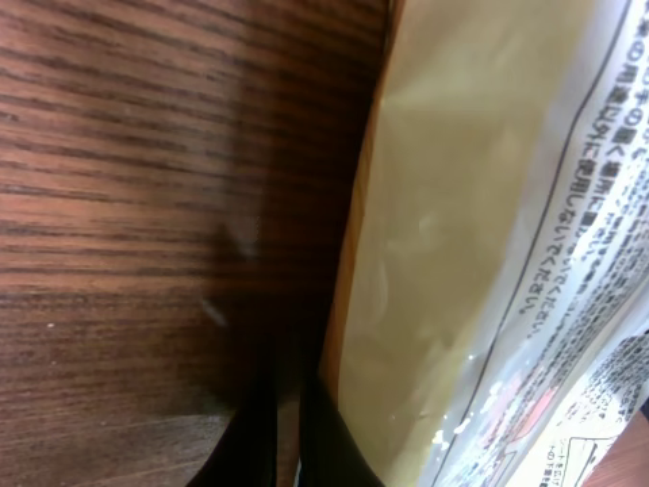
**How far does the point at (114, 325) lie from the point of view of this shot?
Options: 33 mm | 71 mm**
71 mm

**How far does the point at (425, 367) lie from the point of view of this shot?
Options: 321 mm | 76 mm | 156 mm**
76 mm

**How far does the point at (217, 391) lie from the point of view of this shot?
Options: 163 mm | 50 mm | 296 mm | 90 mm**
90 mm

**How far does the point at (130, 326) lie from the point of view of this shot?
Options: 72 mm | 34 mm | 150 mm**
72 mm

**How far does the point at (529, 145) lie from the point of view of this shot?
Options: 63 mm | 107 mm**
63 mm

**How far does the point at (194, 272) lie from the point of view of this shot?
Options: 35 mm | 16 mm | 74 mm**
74 mm

